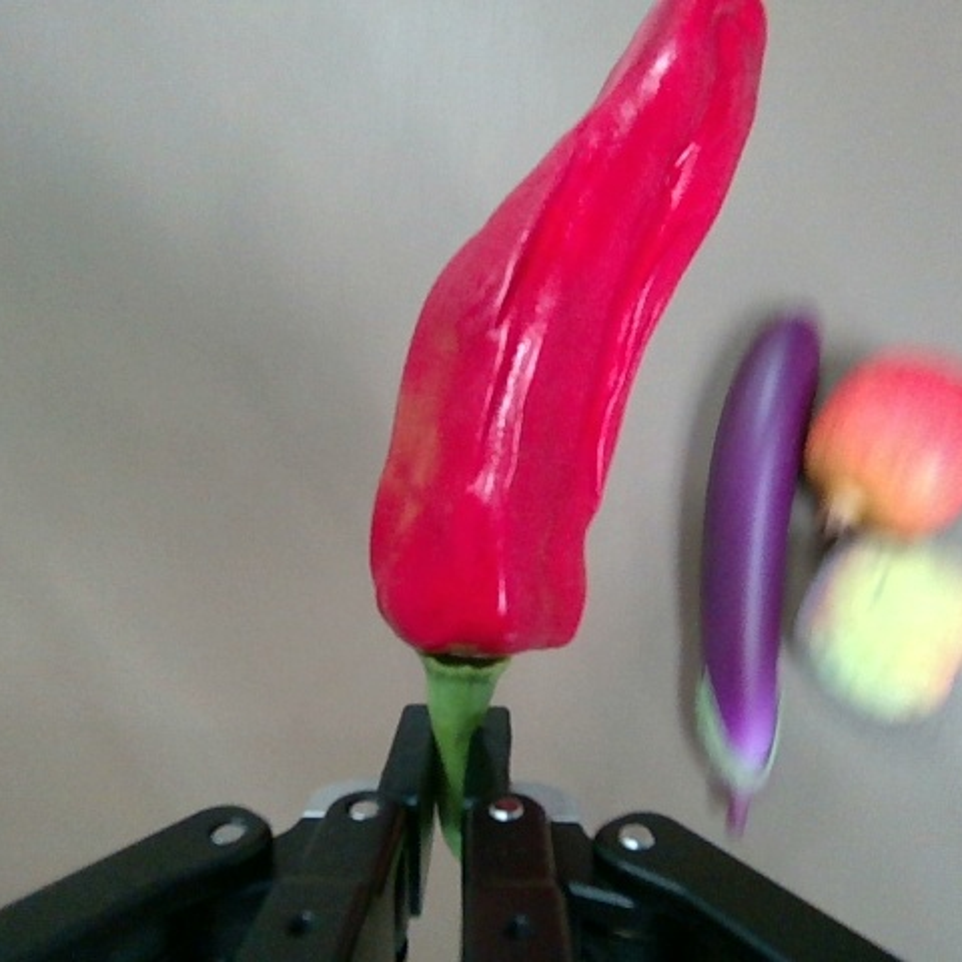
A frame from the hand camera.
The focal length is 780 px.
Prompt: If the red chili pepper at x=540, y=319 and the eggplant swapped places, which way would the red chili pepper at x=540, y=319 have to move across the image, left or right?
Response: right

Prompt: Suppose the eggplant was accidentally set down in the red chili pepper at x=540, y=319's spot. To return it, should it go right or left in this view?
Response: right

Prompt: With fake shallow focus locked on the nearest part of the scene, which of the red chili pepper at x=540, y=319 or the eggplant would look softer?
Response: the eggplant

